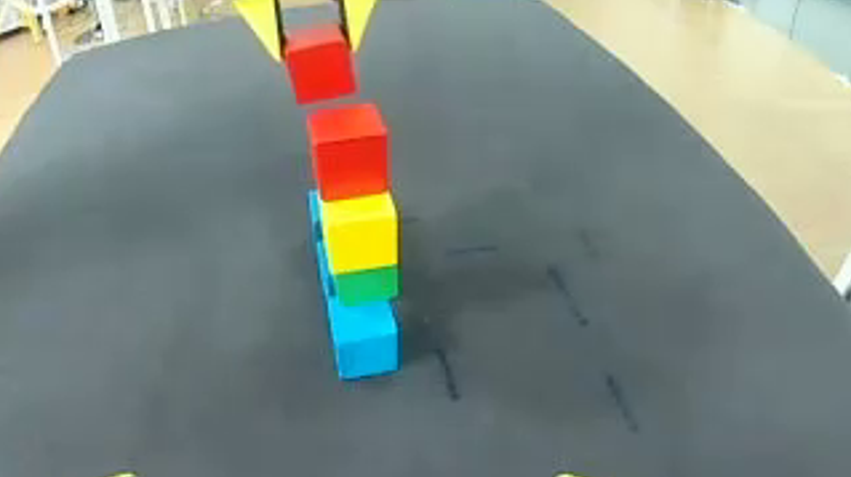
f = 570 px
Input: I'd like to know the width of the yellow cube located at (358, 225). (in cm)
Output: 2.9 cm.
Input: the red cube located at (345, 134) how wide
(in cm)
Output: 3.0 cm.
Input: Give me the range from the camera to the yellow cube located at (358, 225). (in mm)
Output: 234 mm.
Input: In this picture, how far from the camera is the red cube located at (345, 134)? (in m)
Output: 0.221 m.
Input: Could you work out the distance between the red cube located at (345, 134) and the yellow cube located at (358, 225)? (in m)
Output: 0.038 m.
